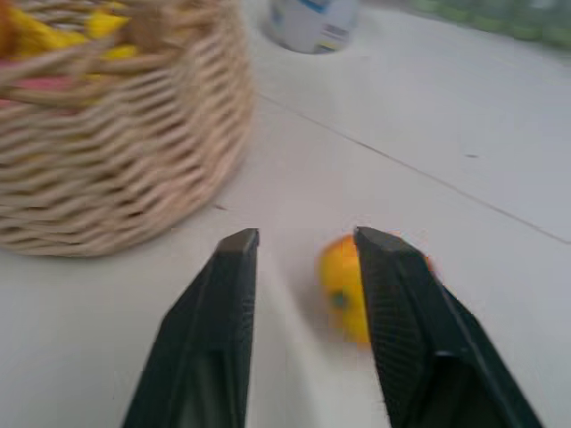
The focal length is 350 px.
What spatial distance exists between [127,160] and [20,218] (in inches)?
2.23

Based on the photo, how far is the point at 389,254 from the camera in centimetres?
7.5

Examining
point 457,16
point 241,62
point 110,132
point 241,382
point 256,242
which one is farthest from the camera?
point 457,16

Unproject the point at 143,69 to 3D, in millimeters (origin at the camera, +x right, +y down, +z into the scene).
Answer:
(-53, -56, 135)

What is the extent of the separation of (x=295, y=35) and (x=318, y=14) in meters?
0.033

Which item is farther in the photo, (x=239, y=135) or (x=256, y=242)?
(x=239, y=135)

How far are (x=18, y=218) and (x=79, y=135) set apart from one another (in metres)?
0.057

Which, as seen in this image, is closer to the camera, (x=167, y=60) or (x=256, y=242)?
(x=256, y=242)

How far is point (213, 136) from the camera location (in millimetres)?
186

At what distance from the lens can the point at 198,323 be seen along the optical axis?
0.062m

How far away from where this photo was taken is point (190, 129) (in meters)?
0.169

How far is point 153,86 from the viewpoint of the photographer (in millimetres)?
142

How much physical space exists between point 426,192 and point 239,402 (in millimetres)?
222

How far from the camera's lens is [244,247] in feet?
0.264

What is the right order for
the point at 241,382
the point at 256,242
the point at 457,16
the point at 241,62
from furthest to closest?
1. the point at 457,16
2. the point at 241,62
3. the point at 256,242
4. the point at 241,382

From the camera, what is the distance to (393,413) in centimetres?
7.1

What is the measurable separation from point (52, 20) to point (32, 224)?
18.7 cm

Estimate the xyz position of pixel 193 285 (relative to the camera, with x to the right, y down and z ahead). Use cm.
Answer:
(-1.7, 1.5, 7.1)

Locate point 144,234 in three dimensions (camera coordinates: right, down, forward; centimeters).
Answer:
(-7.0, 1.1, 18.1)

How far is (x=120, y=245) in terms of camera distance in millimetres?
181

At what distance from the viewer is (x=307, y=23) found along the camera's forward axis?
34.0cm

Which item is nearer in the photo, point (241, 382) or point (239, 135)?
point (241, 382)
